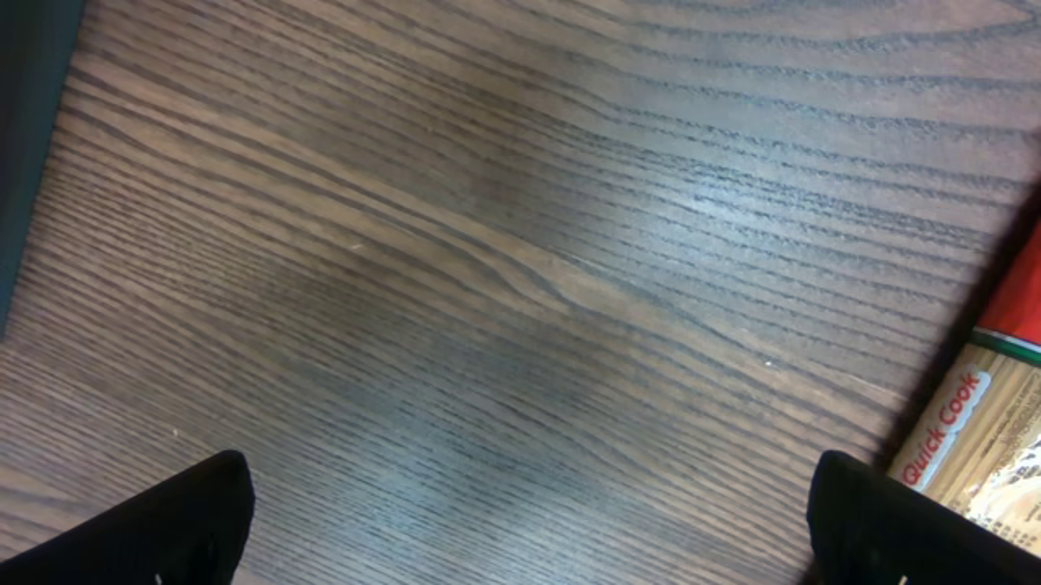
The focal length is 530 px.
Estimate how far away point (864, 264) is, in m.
0.171
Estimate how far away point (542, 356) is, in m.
0.184
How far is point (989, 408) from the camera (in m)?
0.153
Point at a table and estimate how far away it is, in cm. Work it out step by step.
Location: (490, 293)
Endpoints: (17, 292), (960, 292)
Size in the image = 960 − 17 = 943 px
Actual size ≈ 33.2 cm
Distance = focal length × actual size ÷ size in the image = 530 × 33.2 ÷ 943 = 18.7 cm
